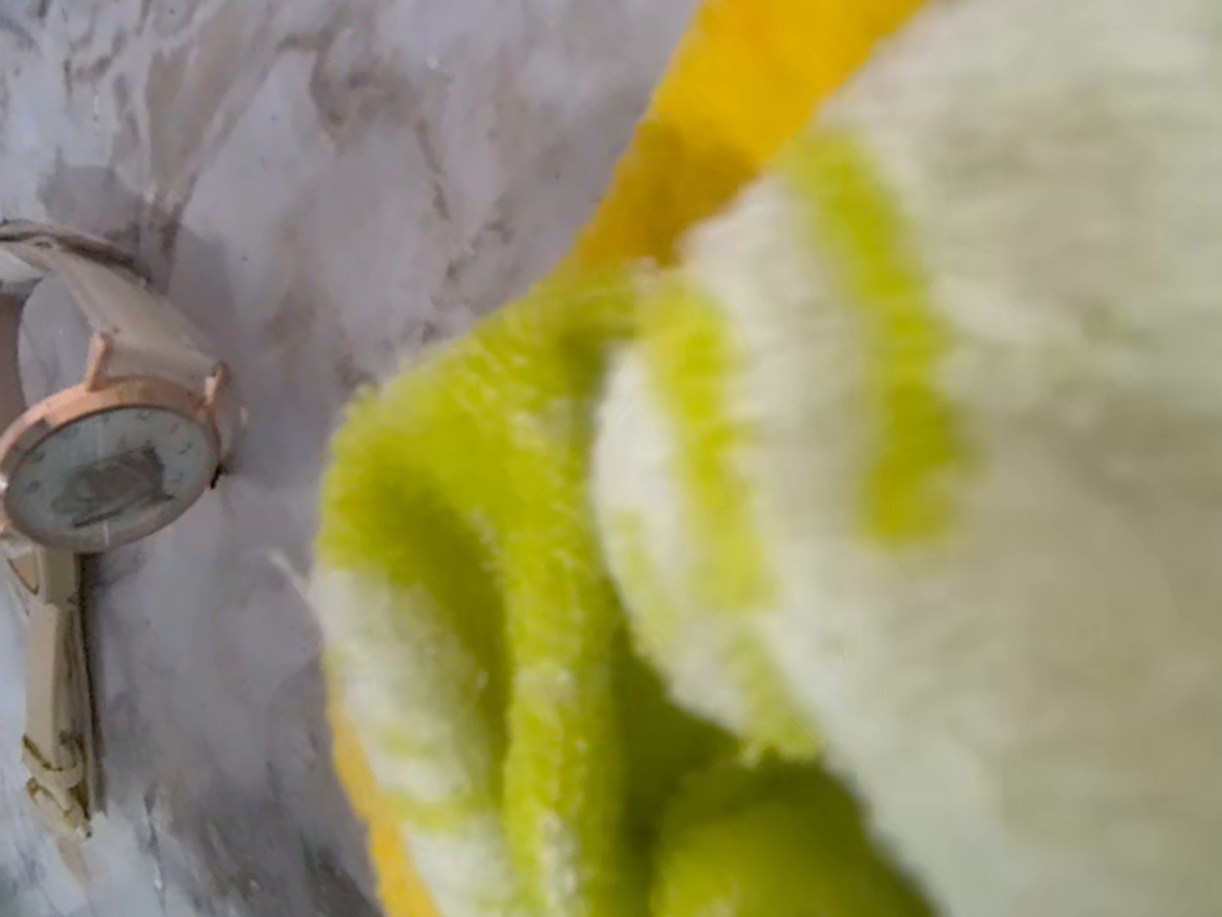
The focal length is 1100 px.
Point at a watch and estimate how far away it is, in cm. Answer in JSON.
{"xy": [99, 458], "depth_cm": 16.3}
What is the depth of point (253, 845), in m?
0.21
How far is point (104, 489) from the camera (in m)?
0.17
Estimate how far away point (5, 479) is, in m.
0.16
